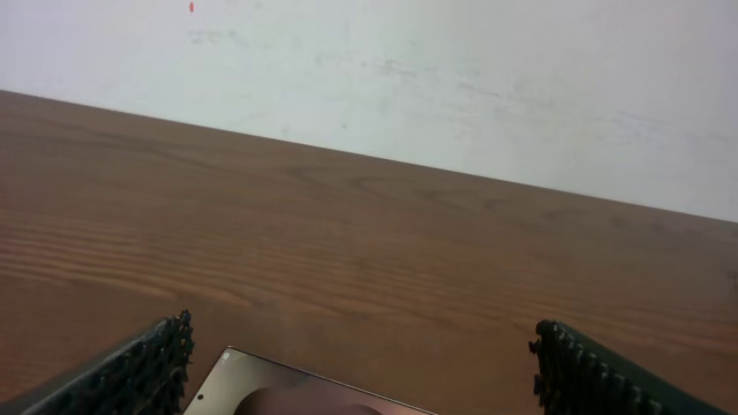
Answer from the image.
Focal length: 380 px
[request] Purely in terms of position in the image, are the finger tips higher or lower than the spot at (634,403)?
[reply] Higher.
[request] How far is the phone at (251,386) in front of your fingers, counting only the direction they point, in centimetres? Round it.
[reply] Around 9cm.
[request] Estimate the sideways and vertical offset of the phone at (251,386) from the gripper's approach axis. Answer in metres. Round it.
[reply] 0.08m to the left / 0.14m down.
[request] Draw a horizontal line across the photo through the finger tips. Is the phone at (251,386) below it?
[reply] Yes.
